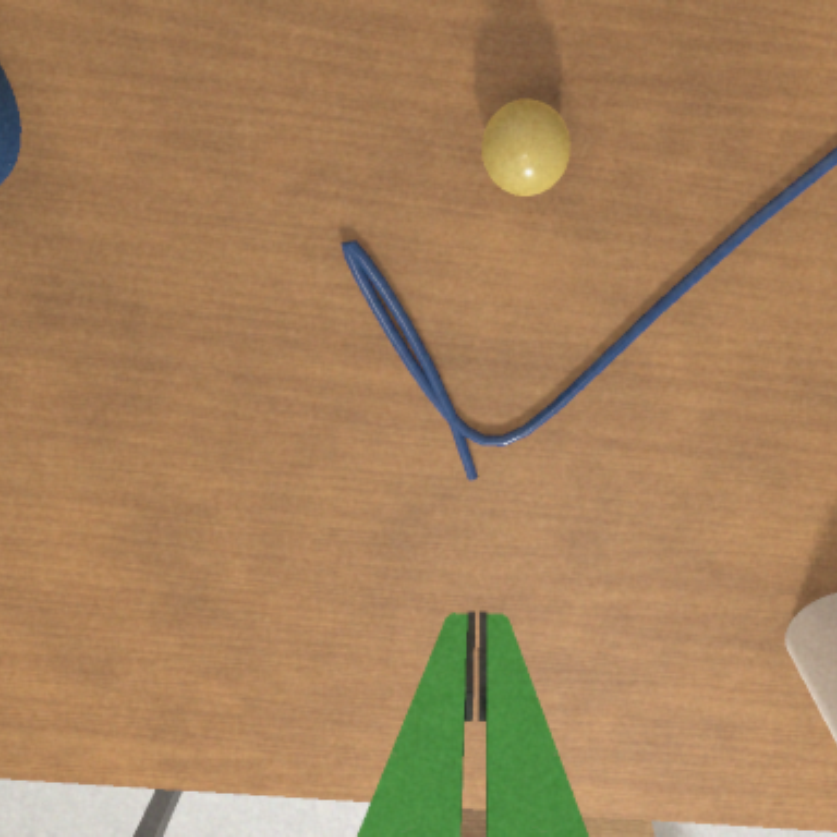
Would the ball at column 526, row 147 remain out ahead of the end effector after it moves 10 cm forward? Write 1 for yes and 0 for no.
1
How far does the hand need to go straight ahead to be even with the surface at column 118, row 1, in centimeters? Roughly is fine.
25
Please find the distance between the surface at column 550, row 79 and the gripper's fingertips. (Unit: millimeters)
262
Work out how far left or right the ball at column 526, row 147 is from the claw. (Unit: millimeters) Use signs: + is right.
19
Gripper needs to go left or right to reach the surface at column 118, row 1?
left
